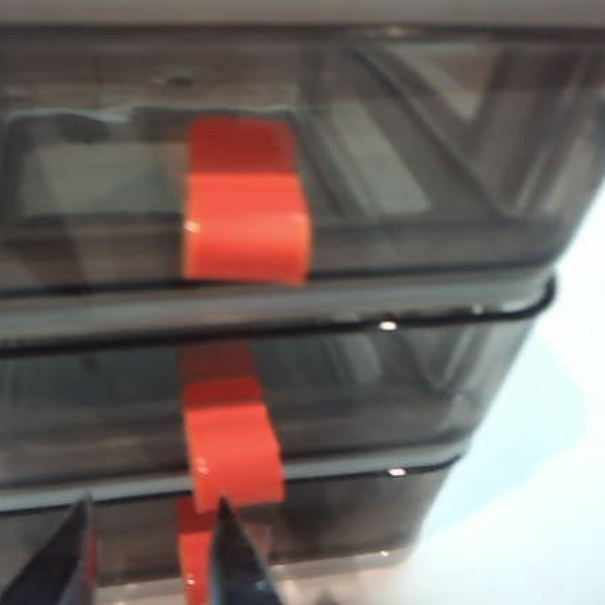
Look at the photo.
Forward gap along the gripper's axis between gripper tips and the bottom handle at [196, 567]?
33 millimetres

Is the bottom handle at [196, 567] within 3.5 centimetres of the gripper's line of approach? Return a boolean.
false

